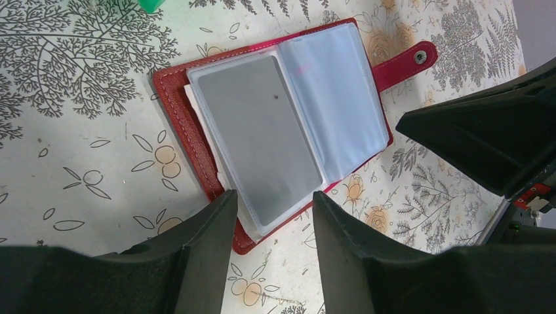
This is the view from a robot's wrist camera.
Q1. How far does the hand need to go straight ahead to be even with the red strap seen at x=400, y=68? (Unit: mm) Just the number.
A1. 117

Q2. Hey, is the hand aimed at the red strap seen at x=400, y=68 to within about 50 mm? Return a boolean.
A2. False

